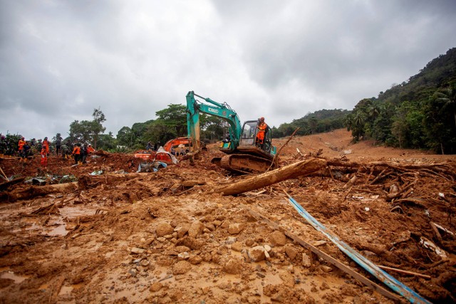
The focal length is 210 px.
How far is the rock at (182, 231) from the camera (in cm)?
296.9
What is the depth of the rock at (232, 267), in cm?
231.8
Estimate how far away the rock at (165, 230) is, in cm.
308.6
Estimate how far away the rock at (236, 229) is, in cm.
306.8
